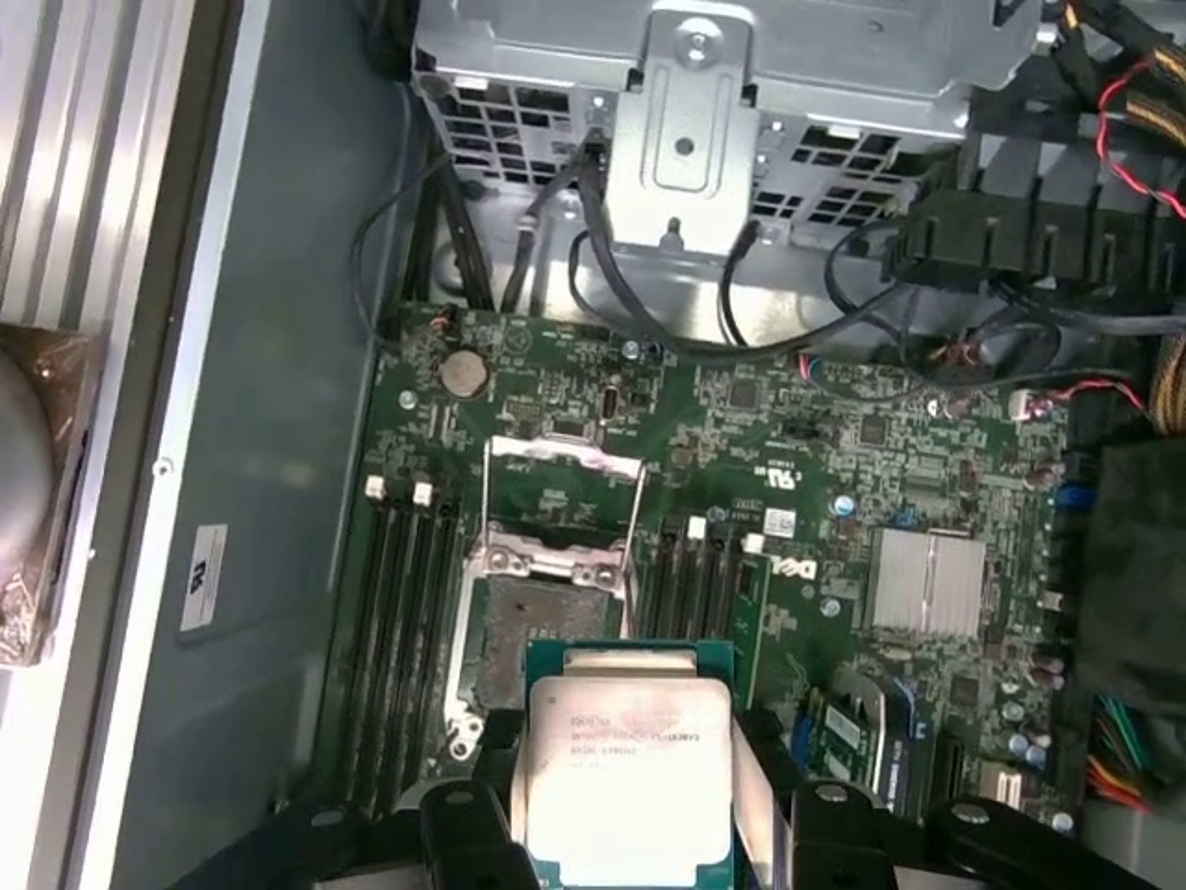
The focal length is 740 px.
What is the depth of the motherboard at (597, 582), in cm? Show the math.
True size ~ 30.8 cm
Opposite edges: (345, 551), (1053, 639)
Apparent size = sqrt((1053 - 345)**2 + (639 - 551)**2) = 713 px
Distance = focal length * true size / apparent size = 740 * 30.8 / 713 = 32.0 cm
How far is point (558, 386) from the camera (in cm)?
32.5
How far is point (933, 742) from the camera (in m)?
0.309
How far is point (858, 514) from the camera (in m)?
0.319
